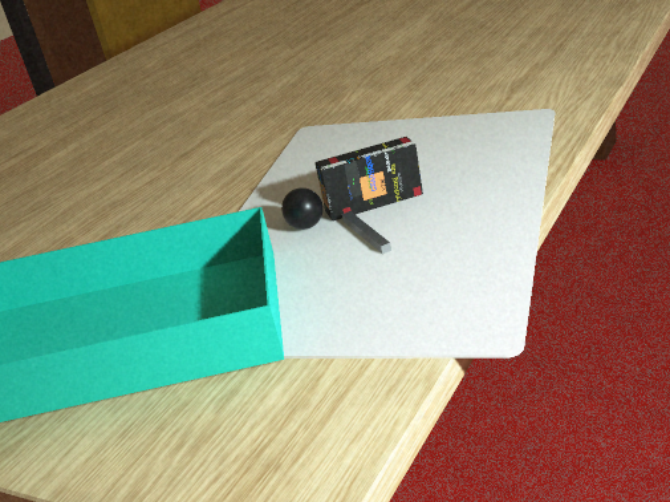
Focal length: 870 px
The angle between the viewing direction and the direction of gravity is 62°.
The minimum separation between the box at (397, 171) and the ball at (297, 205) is 0.5 centimetres.
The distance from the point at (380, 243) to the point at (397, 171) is 10.3 centimetres.
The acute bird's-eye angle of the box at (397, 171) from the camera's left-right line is 16°.
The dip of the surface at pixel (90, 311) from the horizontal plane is 0°.
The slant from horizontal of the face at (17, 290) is 90°.
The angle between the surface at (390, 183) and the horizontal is 90°.
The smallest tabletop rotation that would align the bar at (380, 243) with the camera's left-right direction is 66°.
